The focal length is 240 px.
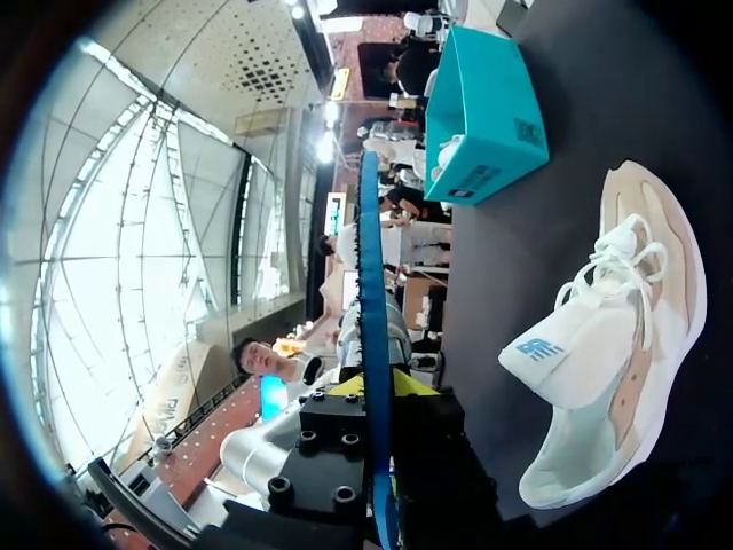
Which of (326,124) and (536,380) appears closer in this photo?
(536,380)

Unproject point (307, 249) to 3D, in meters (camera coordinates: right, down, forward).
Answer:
(-2.212, -0.955, 6.762)

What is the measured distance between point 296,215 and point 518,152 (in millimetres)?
6524

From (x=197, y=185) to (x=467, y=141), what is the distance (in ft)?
18.212

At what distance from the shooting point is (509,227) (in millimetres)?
417

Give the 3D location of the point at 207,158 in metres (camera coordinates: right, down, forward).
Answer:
(-3.882, -2.727, 3.763)

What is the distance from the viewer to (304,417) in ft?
0.223

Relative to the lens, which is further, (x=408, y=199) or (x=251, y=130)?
(x=251, y=130)

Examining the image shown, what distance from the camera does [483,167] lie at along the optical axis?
35.0cm

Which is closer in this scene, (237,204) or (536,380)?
(536,380)

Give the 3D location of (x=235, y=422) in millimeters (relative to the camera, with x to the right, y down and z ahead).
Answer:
(-2199, 2086, 2637)

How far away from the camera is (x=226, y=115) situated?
12.362ft

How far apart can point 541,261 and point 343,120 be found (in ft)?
20.979

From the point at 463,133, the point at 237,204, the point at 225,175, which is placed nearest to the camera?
the point at 463,133

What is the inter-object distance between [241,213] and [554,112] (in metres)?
6.286

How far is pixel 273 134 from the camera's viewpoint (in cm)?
479.6

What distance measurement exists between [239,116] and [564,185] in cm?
681.1

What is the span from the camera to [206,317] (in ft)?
13.622

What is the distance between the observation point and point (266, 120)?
451.9 centimetres

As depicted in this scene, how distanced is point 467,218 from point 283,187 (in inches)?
244.46

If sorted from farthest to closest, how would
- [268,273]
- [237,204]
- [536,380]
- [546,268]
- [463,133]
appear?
[268,273] → [237,204] → [463,133] → [546,268] → [536,380]

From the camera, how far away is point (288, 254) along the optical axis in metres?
6.341

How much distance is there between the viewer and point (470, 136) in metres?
0.263
